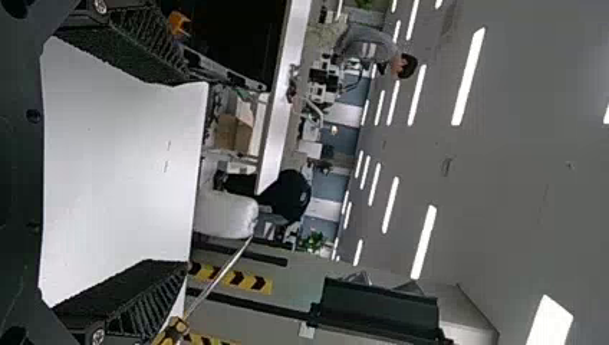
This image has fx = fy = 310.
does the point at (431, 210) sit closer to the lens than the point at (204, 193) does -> no
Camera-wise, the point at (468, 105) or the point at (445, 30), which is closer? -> the point at (468, 105)
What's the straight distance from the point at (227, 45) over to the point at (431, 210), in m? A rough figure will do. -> 4.4 metres
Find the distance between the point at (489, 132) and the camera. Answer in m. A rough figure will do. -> 3.4 metres
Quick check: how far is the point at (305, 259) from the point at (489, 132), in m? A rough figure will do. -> 2.4 metres
